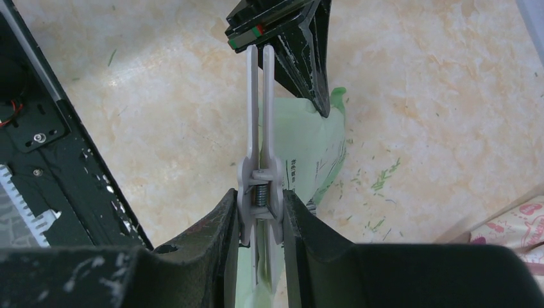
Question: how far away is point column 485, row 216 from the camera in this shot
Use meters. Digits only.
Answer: 0.466

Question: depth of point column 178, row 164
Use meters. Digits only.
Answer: 0.418

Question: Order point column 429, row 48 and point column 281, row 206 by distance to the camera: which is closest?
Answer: point column 281, row 206

